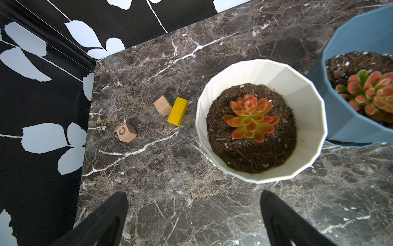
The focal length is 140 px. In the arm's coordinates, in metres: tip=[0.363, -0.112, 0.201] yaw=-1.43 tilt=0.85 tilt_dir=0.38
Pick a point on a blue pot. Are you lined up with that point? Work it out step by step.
Blue pot: at (350, 42)
Where the gripper would land if it went straight down: (218, 181)
Error right in the picture ≈ 0.197 m
Error up in the picture ≈ 0.168 m
Picture right, in the arm's axes = (cos(yaw), sin(yaw)) = (cos(-1.43), sin(-1.43)) = (0.140, -0.990)
Picture up, in the arm's axes = (-sin(yaw), cos(yaw)) = (0.990, 0.140)
Move = error right × picture right + error up × picture up = 0.197 × (0.140, -0.990) + 0.168 × (0.990, 0.140) = (0.194, -0.172) m
New position = tip + move = (0.363, -0.112) + (0.194, -0.172) = (0.557, -0.284) m
Distance to move = √(0.194² + (-0.172)²) = 0.259 m
Lined up (within 0.02 m)? 0.259 ≥ 0.02, so no
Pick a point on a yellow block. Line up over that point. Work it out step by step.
Yellow block: at (178, 111)
Where the gripper would land if it went straight down: (218, 181)
Error right in the picture ≈ -0.079 m
Error up in the picture ≈ 0.138 m
Picture right, in the arm's axes = (cos(yaw), sin(yaw)) = (cos(-1.43), sin(-1.43)) = (0.140, -0.990)
Picture up, in the arm's axes = (-sin(yaw), cos(yaw)) = (0.990, 0.140)
Move = error right × picture right + error up × picture up = -0.079 × (0.140, -0.990) + 0.138 × (0.990, 0.140) = (0.126, 0.098) m
New position = tip + move = (0.363, -0.112) + (0.126, 0.098) = (0.489, -0.014) m
Distance to move = √(0.126² + 0.098²) = 0.160 m
Lined up already (within 0.02 m)? 0.160 ≥ 0.02, so no
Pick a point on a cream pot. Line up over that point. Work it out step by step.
Cream pot: at (315, 119)
Where the gripper would land if it went straight down: (218, 181)
Error right in the picture ≈ 0.118 m
Error up in the picture ≈ 0.066 m
Picture right, in the arm's axes = (cos(yaw), sin(yaw)) = (cos(-1.43), sin(-1.43)) = (0.140, -0.990)
Picture up, in the arm's axes = (-sin(yaw), cos(yaw)) = (0.990, 0.140)
Move = error right × picture right + error up × picture up = 0.118 × (0.140, -0.990) + 0.066 × (0.990, 0.140) = (0.082, -0.108) m
New position = tip + move = (0.363, -0.112) + (0.082, -0.108) = (0.445, -0.220) m
Distance to move = √(0.082² + (-0.108)²) = 0.136 m
Lined up already (within 0.02 m)? 0.136 ≥ 0.02, so no
